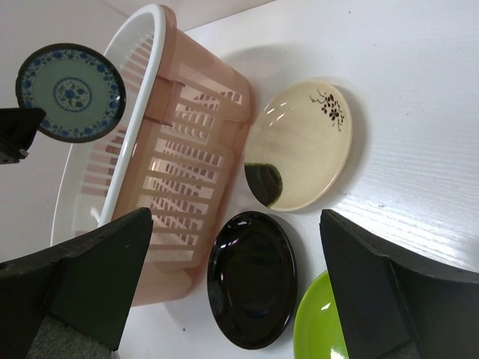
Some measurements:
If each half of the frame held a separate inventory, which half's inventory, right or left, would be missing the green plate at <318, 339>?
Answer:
Left
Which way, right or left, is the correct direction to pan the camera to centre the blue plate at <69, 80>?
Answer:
Left
